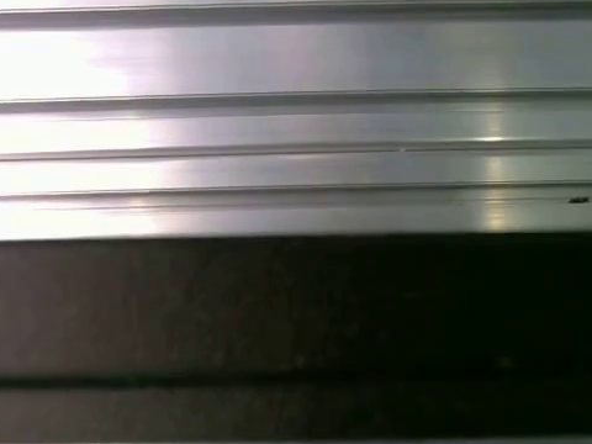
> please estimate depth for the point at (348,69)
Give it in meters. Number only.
0.211
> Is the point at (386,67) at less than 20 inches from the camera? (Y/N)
Y.
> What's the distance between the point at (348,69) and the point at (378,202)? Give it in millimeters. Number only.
58
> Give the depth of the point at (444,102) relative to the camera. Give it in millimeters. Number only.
208
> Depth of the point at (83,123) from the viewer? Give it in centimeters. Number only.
21.6
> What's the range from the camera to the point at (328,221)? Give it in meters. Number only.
0.211
